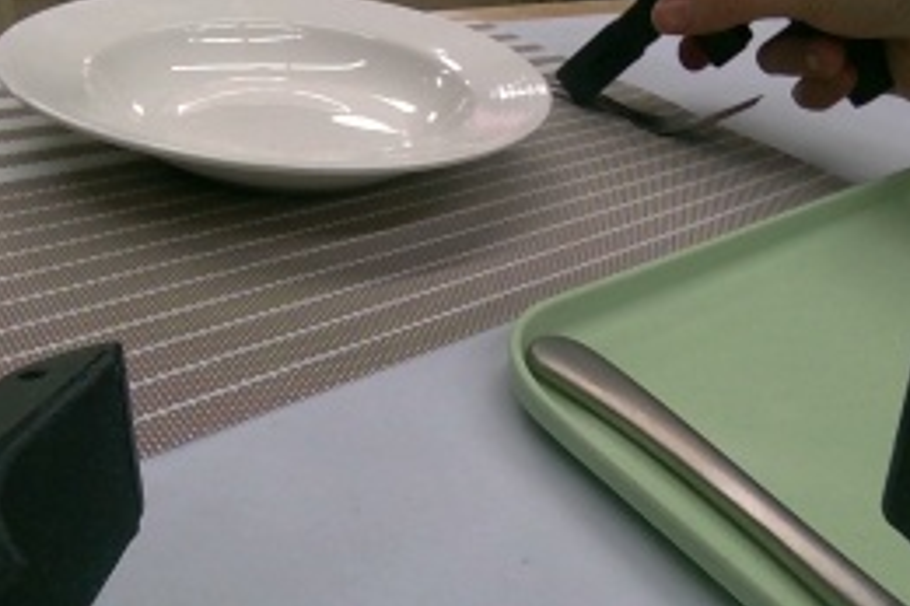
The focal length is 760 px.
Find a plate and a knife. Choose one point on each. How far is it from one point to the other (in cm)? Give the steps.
Plate: pixel (267, 78), depth ~ 35.1 cm
Knife: pixel (740, 516), depth ~ 17.4 cm
Difference in the image plane ~ 22.1 cm
Depth difference = 35.1 - 17.4 = 17.7 cm
Straight-line distance = sqrt(difference in the image plane**2 + depth difference**2) = sqrt(22.1**2 + 17.7**2) = 28.3 cm
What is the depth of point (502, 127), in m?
0.28
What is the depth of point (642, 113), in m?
0.40
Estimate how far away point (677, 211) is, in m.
0.32
